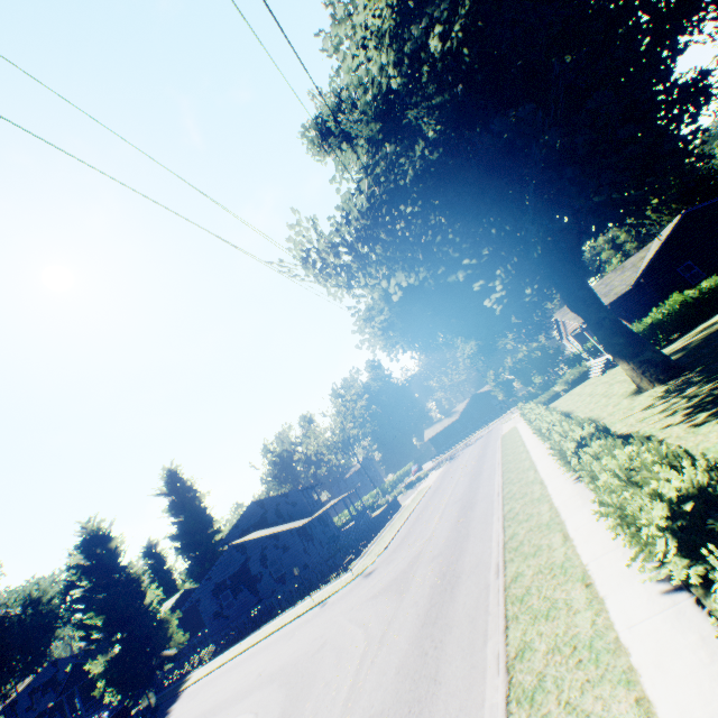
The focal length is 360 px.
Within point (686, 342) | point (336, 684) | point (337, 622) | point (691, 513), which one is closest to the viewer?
point (691, 513)

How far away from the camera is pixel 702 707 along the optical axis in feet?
12.3

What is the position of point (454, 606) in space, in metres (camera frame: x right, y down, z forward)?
(2.59, 6.69, 9.70)

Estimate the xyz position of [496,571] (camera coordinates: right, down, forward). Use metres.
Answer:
(3.83, 5.93, 10.01)

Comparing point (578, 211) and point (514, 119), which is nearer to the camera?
point (514, 119)

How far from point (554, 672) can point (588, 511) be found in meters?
5.17

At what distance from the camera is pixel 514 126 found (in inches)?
486

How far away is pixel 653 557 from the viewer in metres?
6.16

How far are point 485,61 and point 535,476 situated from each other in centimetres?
1548

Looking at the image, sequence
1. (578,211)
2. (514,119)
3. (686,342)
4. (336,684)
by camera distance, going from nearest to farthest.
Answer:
1. (336,684)
2. (514,119)
3. (578,211)
4. (686,342)

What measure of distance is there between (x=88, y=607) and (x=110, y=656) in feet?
96.0

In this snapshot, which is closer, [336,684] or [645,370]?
[336,684]

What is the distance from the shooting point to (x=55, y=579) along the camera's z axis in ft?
172

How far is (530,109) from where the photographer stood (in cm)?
909

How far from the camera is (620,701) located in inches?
171

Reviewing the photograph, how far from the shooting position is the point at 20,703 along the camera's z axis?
176ft

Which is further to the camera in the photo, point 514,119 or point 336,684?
point 514,119

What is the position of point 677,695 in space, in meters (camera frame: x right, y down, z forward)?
(3.57, 3.77, 4.03)

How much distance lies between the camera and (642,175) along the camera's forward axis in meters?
10.1

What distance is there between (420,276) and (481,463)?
19.0 metres

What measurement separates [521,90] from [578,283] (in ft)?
23.0

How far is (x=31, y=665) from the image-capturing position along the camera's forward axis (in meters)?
48.8

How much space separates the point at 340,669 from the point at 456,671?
5307mm
